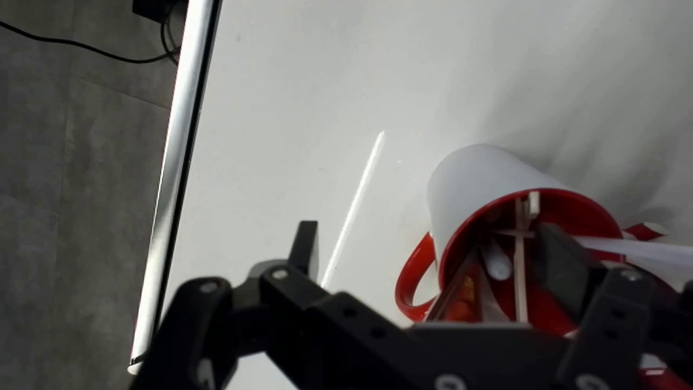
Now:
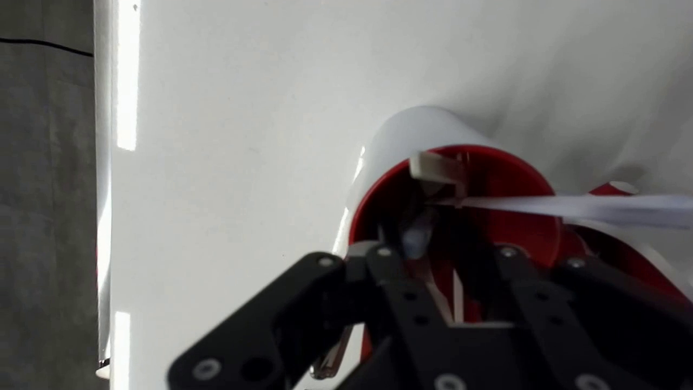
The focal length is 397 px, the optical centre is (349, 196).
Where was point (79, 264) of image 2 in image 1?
[80, 262]
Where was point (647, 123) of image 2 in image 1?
[677, 173]
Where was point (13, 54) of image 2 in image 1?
[40, 51]
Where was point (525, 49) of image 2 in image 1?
[578, 101]
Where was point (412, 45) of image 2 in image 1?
[480, 90]
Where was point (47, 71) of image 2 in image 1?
[71, 70]
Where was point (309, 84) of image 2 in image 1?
[383, 115]
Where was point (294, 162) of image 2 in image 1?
[360, 183]
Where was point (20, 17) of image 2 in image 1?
[51, 16]
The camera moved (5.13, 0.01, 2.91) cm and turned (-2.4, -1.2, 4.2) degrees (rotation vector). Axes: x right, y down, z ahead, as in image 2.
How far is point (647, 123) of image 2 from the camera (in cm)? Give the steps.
Same point in image 1: (677, 173)
Lens distortion: small
Without the rotation = (677, 173) rotated by (2.4, 1.2, -4.2) degrees = (690, 131)
Shift in x = 690 - 647 = 43 px
Pixels from centre = 690 - 349 = 341 px
Depth = (focal length * move right - pixels from centre * move ahead) / shift = (397 * 5.13 - 341 * 2.91) / 43 = (2036.61 - 992.31) / 43 = 1044.3 / 43 = 24.3 cm
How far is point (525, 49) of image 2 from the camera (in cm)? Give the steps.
Same point in image 1: (578, 101)
Lens distortion: small
Without the rotation = (578, 101) rotated by (2.4, 1.2, -4.2) degrees = (584, 65)
Shift in x = 584 - 525 = 59 px
Pixels from centre = 584 - 349 = 235 px
Depth = (focal length * move right - pixels from centre * move ahead) / shift = (397 * 5.13 - 235 * 2.91) / 59 = (2036.61 - 683.85) / 59 = 1352.76 / 59 = 22.9 cm
